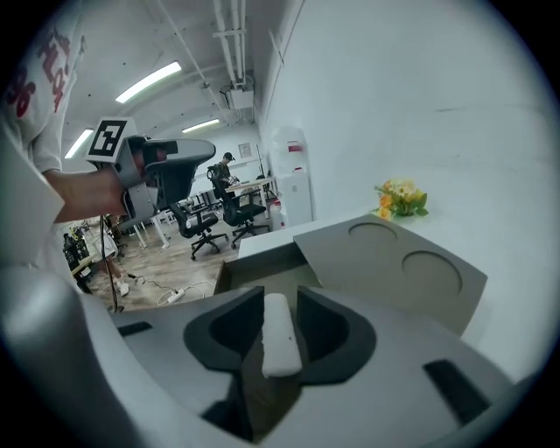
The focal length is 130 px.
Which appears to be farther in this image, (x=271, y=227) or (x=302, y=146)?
(x=271, y=227)

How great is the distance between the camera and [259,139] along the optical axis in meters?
4.39

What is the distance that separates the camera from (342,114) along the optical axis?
1.742ft

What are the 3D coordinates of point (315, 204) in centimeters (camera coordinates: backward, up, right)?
(-121.7, 16.8, 32.6)

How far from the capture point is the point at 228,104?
7.952 ft

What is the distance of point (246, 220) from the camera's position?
1.70 m

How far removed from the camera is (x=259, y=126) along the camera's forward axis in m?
3.58

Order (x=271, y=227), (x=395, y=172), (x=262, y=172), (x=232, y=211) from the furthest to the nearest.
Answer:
1. (x=262, y=172)
2. (x=271, y=227)
3. (x=232, y=211)
4. (x=395, y=172)

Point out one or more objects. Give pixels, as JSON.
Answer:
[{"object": "white desk", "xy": [491, 236]}]

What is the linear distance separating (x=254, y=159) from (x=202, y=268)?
4.27 metres

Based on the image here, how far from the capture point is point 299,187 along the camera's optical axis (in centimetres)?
120.1

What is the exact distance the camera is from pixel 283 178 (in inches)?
44.98

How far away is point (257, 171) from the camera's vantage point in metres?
4.76

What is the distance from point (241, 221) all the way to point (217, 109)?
137.71 inches

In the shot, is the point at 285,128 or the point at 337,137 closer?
the point at 337,137

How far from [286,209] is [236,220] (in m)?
0.72

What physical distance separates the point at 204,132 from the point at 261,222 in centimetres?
423.6

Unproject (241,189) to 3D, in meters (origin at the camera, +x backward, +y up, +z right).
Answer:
(-2.334, 0.601, -0.730)
